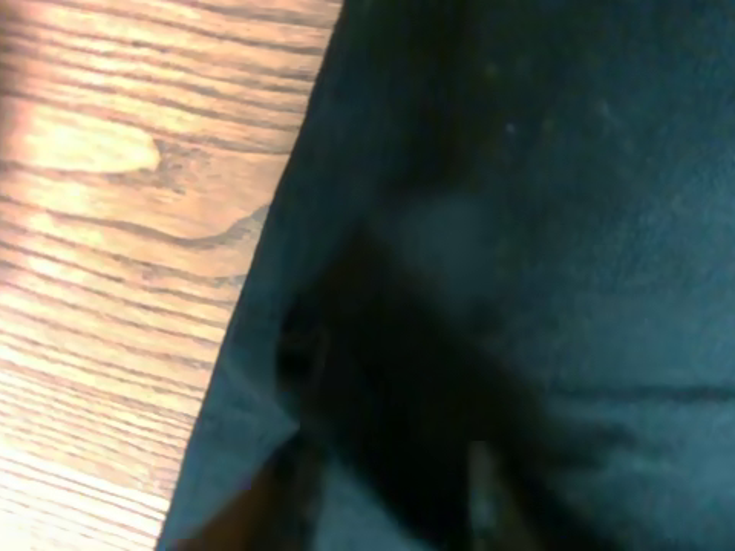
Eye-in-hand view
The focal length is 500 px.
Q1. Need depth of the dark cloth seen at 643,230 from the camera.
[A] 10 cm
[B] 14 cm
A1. [A] 10 cm

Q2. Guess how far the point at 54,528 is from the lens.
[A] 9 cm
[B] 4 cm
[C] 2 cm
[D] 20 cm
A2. [D] 20 cm

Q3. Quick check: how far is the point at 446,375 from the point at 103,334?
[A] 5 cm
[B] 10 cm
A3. [B] 10 cm

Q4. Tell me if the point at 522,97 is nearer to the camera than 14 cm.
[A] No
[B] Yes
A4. [B] Yes

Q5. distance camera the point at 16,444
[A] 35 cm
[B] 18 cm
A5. [B] 18 cm

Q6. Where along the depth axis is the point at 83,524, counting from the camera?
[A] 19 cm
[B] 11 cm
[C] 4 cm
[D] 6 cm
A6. [A] 19 cm

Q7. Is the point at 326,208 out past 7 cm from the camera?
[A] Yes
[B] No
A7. [A] Yes

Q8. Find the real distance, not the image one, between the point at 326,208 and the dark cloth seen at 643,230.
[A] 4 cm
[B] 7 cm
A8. [B] 7 cm

